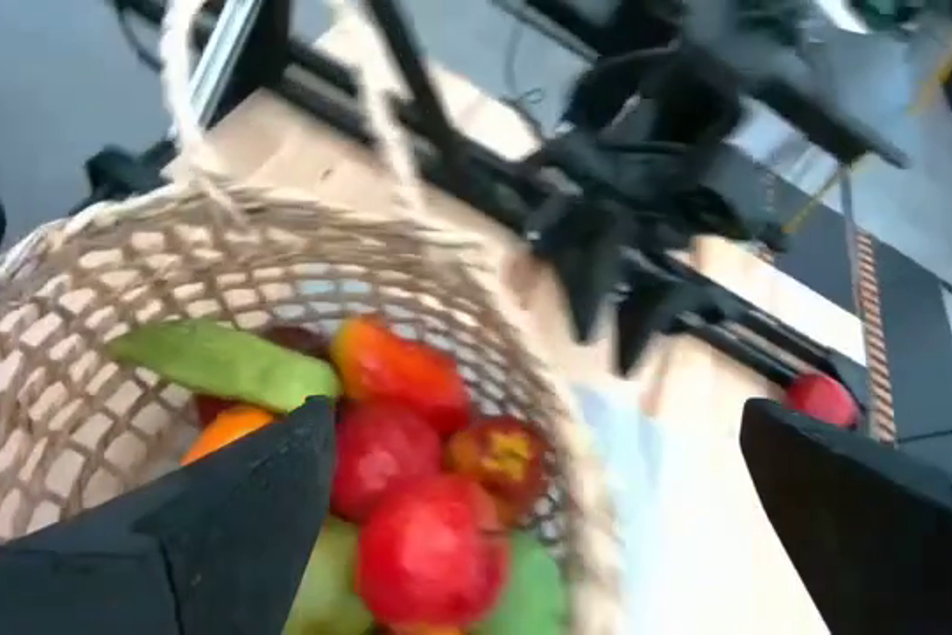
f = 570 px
- finger-to-basket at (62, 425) gap: 11.7 inches
- gripper advance to level with the green pear at (328, 609): 4.8 inches
- the red apple at (434, 547) lateral position vs fingertips: 1.6 inches left
- TCP aim correction toward the green pear at (328, 609): 3.7 inches left, 7.1 inches down
- the red apple at (434, 547) distance to camera: 11.1 inches
